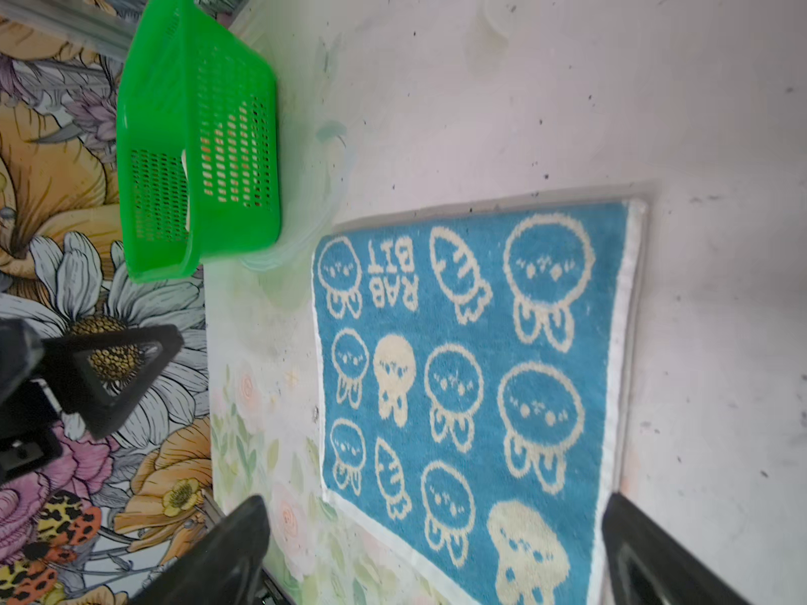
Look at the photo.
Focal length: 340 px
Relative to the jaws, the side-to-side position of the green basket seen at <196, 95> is 8.0 in to the left.
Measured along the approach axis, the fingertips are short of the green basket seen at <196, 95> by 11.3 in.
